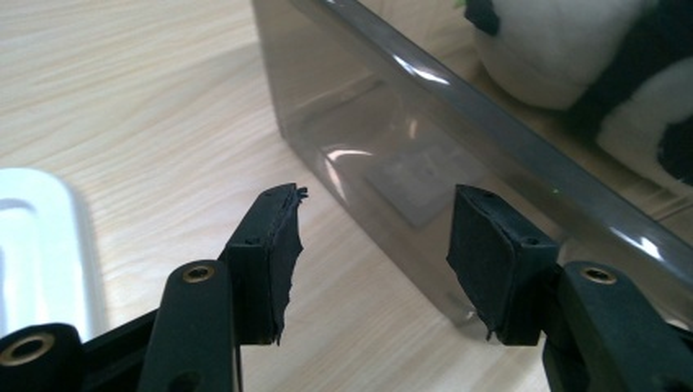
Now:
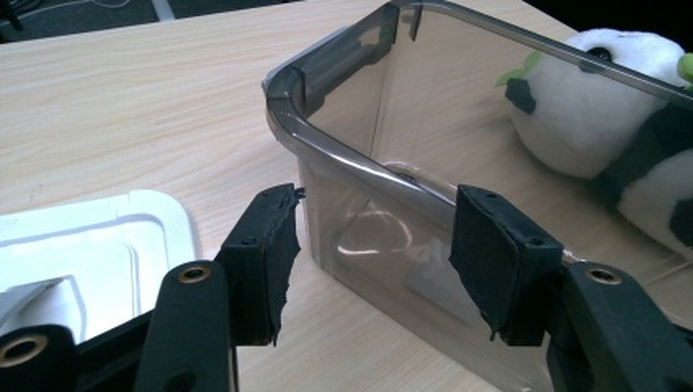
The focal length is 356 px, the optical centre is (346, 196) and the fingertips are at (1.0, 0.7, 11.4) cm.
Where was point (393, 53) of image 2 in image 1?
out of view
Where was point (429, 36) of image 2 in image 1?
out of view
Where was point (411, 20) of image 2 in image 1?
out of view
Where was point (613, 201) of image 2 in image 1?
[591, 134]
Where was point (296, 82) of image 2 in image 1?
out of view
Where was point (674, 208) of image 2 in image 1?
[663, 134]
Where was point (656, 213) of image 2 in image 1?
[642, 142]
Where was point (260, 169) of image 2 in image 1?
[172, 129]
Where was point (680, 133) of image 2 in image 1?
[676, 37]
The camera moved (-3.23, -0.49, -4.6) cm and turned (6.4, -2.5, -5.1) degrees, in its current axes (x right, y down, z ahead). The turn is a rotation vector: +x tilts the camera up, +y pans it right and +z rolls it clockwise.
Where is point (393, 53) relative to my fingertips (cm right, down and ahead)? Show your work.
In image 1: out of view, so can't triangulate
Estimated depth ~ 23.5 cm
Right of the camera = (x - centre x) * depth / focal length = (393 - 346) * 23.5 / 356 = 3.1 cm
Down from the camera = (y - centre y) * depth / focal length = (53 - 196) * 23.5 / 356 = -9.4 cm
Offset = (right, down, depth) - fingertips = (3.1, -9.4, 23.5) - (1.0, 0.7, 11.4) = (2.1, -10.1, 12.1) cm
Would closing now pinch that exact spot? no
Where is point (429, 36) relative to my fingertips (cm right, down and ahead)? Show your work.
In image 1: out of view, so can't triangulate
Estimated depth ~ 23.3 cm
Right of the camera = (x - centre x) * depth / focal length = (429 - 346) * 23.3 / 356 = 5.4 cm
Down from the camera = (y - centre y) * depth / focal length = (36 - 196) * 23.3 / 356 = -10.5 cm
Offset = (right, down, depth) - fingertips = (5.4, -10.5, 23.3) - (1.0, 0.7, 11.4) = (4.4, -11.2, 11.9) cm
Would closing now pinch that exact spot? no
